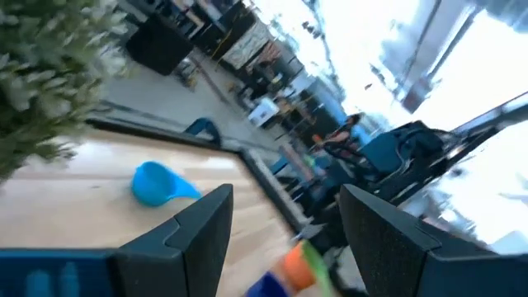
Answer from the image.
Is the blue cup at (153, 190) found on the right side of the jaws from the camera's view? (Y/N) Answer: N.
Teleop check — nudging the hand 300mm forward, would it still be short of the blue cup at (153, 190)? (Y/N) Answer: N.
